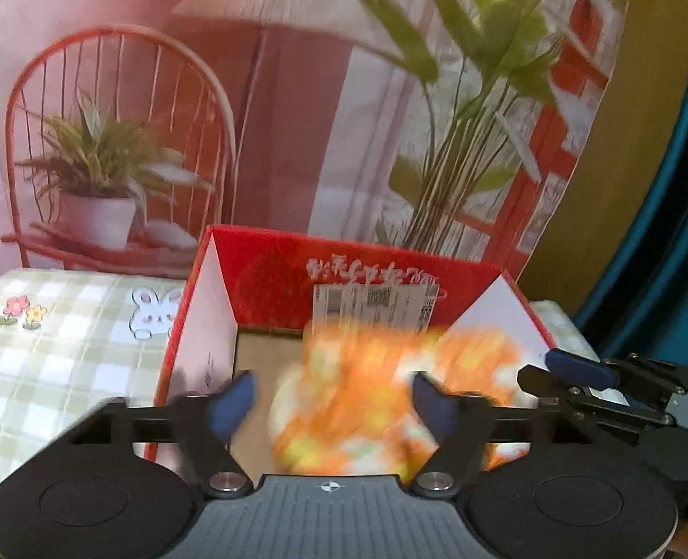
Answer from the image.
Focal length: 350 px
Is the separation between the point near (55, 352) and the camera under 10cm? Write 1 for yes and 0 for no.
0

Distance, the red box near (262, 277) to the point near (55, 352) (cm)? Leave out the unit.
24.3

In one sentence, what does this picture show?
A black robotic gripper is held in front of an open red and white box with something bright orange inside, with a backdrop of plants and a red chair behind it.

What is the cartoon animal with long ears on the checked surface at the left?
A white rabbit

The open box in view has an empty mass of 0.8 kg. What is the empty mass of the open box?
0.8 kg

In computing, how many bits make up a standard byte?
Eight bits

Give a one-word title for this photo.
Unboxing

